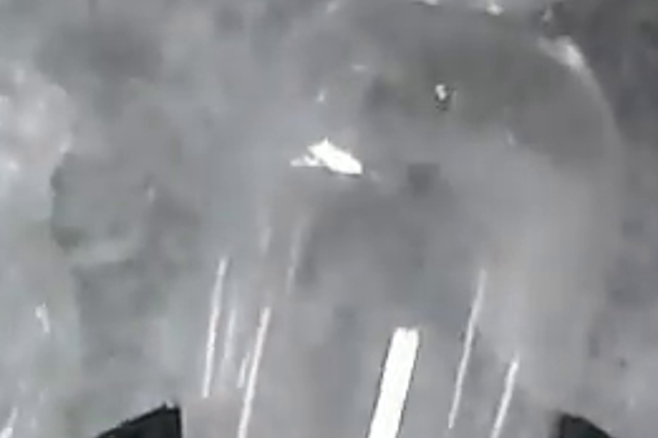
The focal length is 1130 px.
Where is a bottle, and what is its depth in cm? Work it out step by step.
Position in the image: (407, 290)
Edges: (208, 341), (573, 388)
Size in pixels = sqrt((573 - 208)^2 + (388 - 341)^2) = 368 px
Actual size: about 4.8 cm
Distance = focal length * actual size / size in pixels = 1130 * 4.8 / 368 = 14.7 cm
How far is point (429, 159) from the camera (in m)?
0.140
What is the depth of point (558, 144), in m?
0.138
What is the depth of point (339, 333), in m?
0.148
